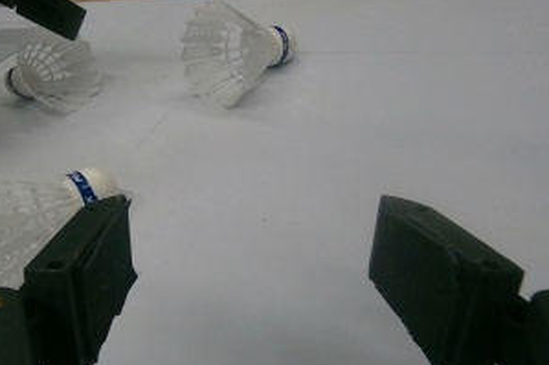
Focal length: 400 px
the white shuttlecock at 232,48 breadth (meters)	0.059
